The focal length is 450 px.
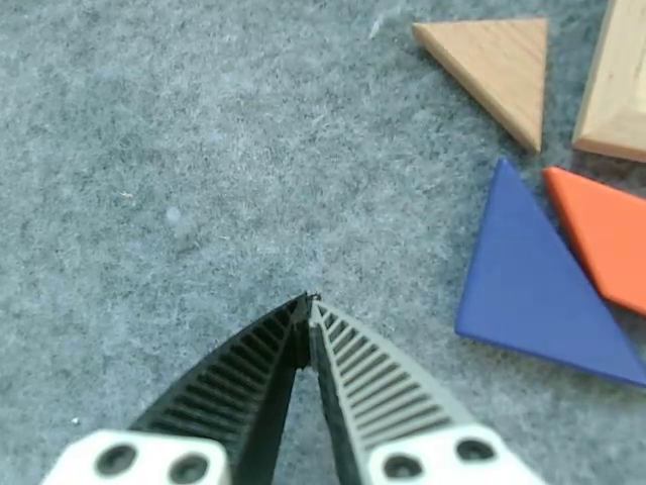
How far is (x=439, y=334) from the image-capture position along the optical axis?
0.129 metres

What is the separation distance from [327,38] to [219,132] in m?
0.044

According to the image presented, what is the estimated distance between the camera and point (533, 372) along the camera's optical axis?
4.82 inches

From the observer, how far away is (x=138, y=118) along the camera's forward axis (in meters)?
0.154

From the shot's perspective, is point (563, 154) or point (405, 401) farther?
point (563, 154)

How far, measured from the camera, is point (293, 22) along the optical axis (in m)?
0.142

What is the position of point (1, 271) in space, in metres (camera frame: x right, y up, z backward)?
(-0.116, -0.010, -0.165)

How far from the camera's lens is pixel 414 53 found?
0.438 ft

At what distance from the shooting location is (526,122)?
4.61 inches

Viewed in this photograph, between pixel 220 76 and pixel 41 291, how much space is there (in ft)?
0.319

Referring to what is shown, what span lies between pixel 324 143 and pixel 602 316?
0.285ft

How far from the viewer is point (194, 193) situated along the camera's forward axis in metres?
0.148

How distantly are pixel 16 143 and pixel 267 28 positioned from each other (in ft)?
0.332

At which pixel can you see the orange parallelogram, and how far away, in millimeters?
[606, 237], 110 millimeters

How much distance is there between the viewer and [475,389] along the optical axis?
0.126 metres

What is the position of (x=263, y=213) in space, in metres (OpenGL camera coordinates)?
(-0.019, 0.009, -0.142)

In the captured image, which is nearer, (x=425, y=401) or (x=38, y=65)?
(x=425, y=401)

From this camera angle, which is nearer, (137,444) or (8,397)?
(137,444)
